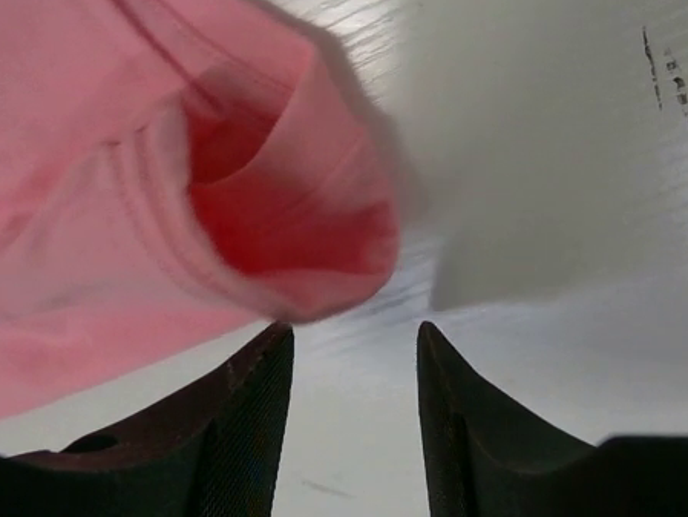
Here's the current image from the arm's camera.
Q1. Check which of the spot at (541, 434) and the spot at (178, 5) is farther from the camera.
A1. spot at (178, 5)

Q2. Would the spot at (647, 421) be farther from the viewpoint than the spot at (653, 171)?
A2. yes

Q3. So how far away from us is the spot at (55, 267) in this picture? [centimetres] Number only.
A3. 15.9

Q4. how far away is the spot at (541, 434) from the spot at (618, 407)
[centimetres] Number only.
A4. 9.0

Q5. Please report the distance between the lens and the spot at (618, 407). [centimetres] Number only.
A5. 15.5

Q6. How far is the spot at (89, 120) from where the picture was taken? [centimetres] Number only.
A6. 15.2

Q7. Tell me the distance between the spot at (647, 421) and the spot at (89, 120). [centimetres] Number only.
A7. 16.4

